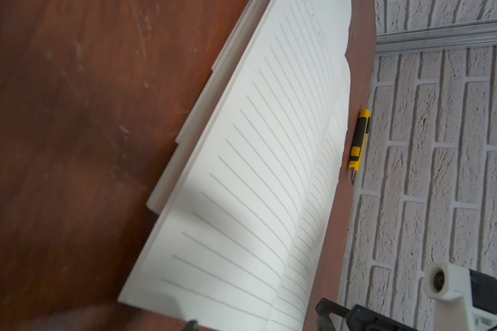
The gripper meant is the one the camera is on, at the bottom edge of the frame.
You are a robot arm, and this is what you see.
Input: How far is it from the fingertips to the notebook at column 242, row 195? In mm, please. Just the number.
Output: 57
